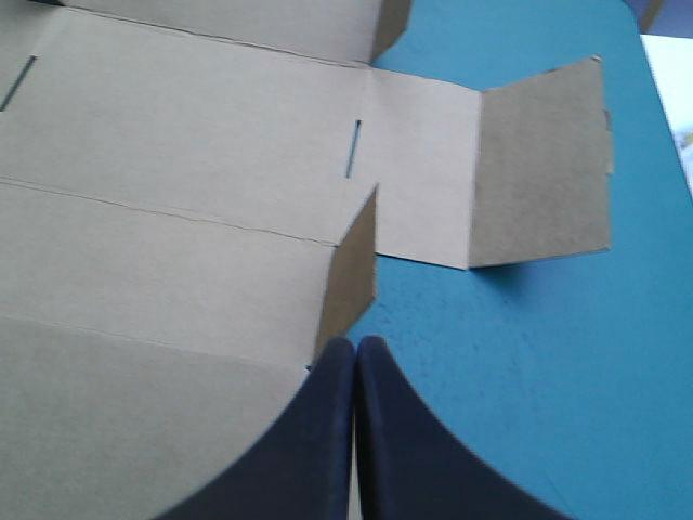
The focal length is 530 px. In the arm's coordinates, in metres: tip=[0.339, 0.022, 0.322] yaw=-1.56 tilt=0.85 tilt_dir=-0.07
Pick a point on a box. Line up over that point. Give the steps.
Box: at (162, 142)
Spot straight below the gripper: (306, 465)
Error right in the image ≈ -0.125 m
Error up in the image ≈ 0.231 m
Image right, in the arm's axes = (cos(yaw), sin(yaw)) = (cos(-1.56), sin(-1.56)) = (0.011, -1.000)
Image up, in the arm's axes = (-sin(yaw), cos(yaw)) = (1.000, 0.011)
Move = error right × image right + error up × image up = -0.125 × (0.011, -1.000) + 0.231 × (1.000, 0.011) = (0.230, 0.128) m
Target = tip + move = (0.339, 0.022) + (0.230, 0.128) = (0.569, 0.150) m
Distance to move = √(0.230² + 0.128²) = 0.263 m
Lined up already (within 0.02 m)? 0.263 ≥ 0.02, so no
